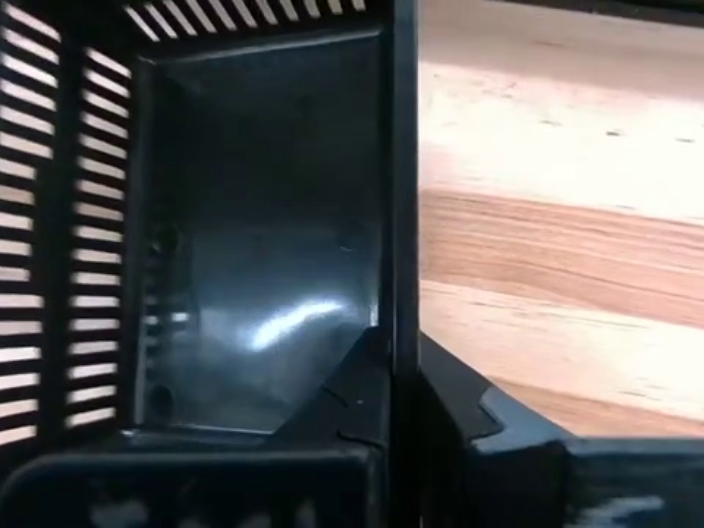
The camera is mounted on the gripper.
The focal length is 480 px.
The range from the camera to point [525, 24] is 0.162 meters.
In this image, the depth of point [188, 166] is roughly 0.158 meters.
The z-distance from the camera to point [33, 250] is 0.128 meters.
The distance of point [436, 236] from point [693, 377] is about 0.091 meters.
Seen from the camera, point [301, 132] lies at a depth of 0.156 meters.
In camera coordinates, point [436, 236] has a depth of 0.156 meters.
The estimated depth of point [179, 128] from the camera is 0.160 meters.
